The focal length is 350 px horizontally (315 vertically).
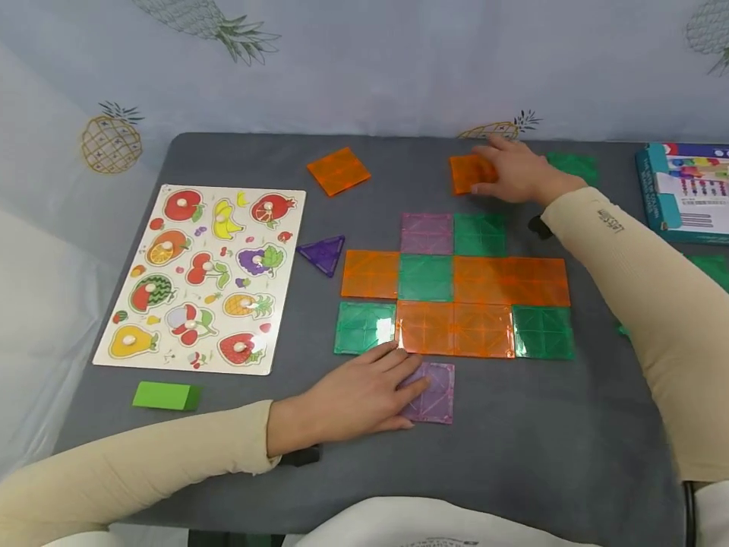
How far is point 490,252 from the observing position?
480 mm

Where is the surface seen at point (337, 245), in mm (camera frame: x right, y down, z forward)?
(-38, -44, 503)

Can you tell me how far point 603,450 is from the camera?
377 mm

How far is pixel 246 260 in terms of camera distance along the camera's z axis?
0.506m

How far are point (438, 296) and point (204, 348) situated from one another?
0.308 m

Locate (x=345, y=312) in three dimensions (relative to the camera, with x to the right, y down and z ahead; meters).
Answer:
(-0.025, 0.056, 0.460)

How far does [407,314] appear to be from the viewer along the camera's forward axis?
0.454m

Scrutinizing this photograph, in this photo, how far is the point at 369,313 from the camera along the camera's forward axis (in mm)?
457

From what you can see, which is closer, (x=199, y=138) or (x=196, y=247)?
(x=196, y=247)

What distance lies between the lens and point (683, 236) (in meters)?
0.436

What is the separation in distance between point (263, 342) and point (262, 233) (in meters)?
0.175

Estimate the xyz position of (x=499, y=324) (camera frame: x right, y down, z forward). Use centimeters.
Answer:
(17.3, 7.3, 43.6)

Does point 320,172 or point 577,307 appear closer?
point 577,307

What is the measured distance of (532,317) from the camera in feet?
1.435

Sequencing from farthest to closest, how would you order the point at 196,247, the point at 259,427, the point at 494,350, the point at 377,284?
the point at 196,247 → the point at 377,284 → the point at 494,350 → the point at 259,427

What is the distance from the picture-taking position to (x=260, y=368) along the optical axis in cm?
44.4

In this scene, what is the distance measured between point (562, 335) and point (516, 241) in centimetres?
15.4

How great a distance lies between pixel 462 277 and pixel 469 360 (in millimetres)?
123

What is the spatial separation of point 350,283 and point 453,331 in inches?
6.01

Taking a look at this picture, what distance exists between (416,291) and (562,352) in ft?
0.662

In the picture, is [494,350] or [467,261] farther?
[467,261]

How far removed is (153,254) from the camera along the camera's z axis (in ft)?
1.707

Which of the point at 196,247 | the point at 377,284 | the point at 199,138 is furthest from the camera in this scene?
the point at 199,138
